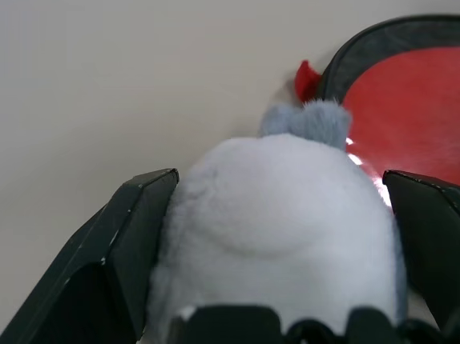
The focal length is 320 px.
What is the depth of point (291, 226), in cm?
7.2
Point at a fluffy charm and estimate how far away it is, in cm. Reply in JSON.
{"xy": [276, 224], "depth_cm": 7.2}
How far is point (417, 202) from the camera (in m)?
0.082
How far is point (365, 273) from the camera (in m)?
0.073
